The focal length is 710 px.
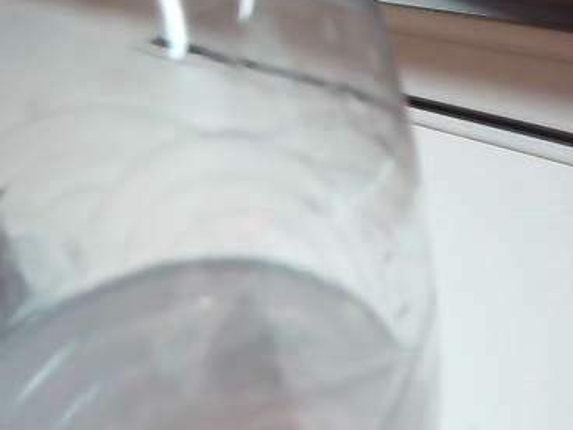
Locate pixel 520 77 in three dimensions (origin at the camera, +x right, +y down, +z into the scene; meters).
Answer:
(0.145, -0.085, 0.464)

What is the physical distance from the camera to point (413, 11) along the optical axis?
577 millimetres

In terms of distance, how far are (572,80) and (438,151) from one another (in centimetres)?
11.6

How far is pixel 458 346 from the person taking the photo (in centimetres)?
27.5

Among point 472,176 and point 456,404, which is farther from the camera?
point 472,176

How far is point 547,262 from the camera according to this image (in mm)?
311

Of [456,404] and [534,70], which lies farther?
[534,70]

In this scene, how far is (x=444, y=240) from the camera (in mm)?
330

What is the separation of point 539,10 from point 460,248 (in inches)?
10.84

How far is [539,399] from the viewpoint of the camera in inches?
9.87

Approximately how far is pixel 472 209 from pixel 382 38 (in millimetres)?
194

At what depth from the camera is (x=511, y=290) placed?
29.9 centimetres

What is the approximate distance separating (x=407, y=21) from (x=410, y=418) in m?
0.39

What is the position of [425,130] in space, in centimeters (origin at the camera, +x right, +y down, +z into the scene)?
(8.0, -4.8, 41.9)

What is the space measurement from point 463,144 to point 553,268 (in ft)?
0.37

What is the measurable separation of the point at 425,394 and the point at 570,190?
0.496 feet

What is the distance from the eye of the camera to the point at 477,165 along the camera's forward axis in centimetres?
38.2

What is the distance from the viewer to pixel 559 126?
407 mm

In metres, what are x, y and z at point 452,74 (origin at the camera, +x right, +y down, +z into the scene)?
(0.106, -0.090, 0.476)

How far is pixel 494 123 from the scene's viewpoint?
417 millimetres
